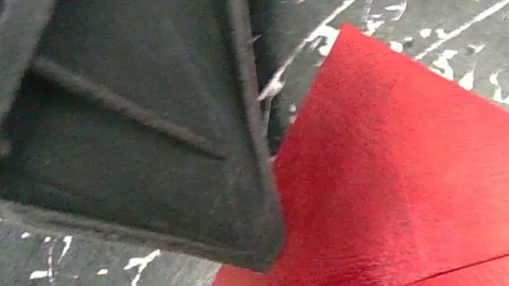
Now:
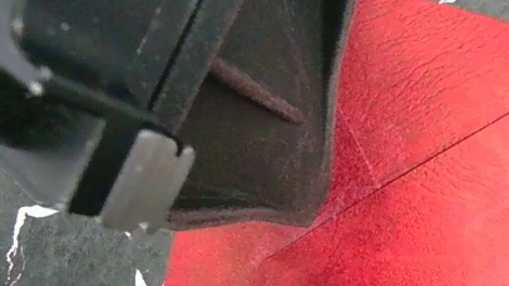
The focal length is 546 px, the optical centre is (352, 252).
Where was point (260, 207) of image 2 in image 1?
moved
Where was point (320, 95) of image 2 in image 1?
moved
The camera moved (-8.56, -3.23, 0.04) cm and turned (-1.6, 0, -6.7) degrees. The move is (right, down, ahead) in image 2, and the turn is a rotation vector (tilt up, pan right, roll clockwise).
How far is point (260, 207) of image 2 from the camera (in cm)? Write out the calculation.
Same point in image 1: it moved, so can't triangulate
Depth by eye ~ 11.2 cm
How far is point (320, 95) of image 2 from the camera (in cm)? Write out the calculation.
Same point in image 1: it moved, so can't triangulate
Depth by eye ~ 11.3 cm
